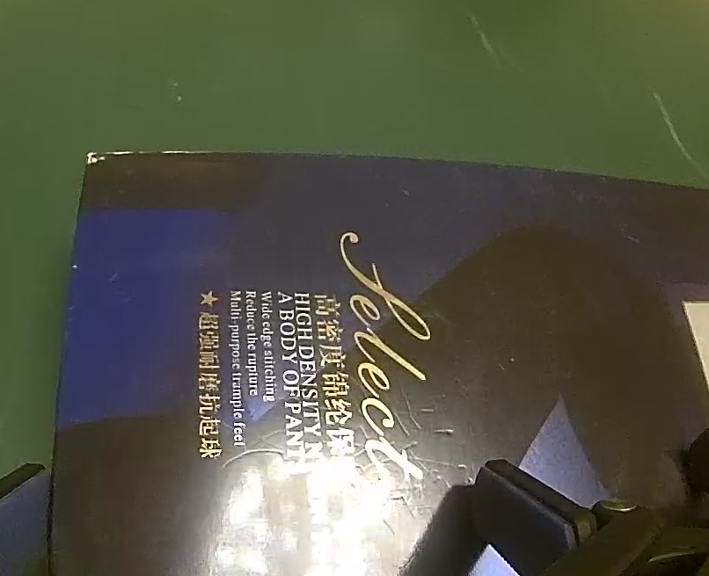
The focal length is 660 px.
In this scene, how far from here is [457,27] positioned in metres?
0.330

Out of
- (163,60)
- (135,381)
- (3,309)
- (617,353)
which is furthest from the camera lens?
(163,60)

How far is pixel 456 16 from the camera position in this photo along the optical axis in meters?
0.336

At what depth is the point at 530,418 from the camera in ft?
0.507

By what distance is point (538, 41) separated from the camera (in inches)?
13.46

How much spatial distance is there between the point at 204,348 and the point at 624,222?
0.133m

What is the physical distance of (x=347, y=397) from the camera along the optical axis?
14.7cm

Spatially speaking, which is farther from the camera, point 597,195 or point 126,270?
point 597,195

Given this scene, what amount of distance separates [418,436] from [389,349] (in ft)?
0.072

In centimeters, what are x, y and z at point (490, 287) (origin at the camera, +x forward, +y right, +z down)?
(17.1, 3.6, 0.0)

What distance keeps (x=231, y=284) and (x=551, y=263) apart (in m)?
0.089

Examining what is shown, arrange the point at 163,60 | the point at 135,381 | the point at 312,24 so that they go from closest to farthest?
the point at 135,381
the point at 163,60
the point at 312,24

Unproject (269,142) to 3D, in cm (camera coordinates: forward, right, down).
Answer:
(25.6, -3.3, -5.8)

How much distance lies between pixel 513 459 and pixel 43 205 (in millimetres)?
180

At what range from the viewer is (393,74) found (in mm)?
296

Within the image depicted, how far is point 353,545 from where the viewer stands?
0.131m

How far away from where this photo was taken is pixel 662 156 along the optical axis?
312mm

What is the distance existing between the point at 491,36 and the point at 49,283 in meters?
0.257

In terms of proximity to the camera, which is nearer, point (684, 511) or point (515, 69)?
point (684, 511)

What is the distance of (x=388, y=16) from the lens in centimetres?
32.3

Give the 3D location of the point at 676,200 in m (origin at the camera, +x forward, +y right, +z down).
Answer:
(0.205, 0.111, -0.030)

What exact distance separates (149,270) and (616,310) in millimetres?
126

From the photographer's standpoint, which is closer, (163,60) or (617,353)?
(617,353)
